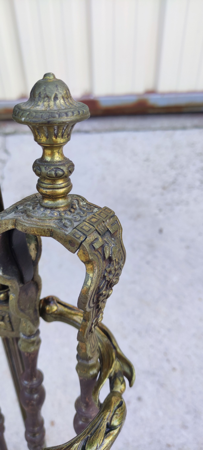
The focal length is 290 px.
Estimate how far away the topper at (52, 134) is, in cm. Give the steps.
Edge pixels: (31, 89), (69, 202)
Actual span ≈ 8.5 cm
Span in the image = √((69 − 31)² + (202 − 89)²) = 119 px
Depth = focal length × actual span ÷ span in the image = 290 × 8.5 ÷ 119 = 20.7 cm
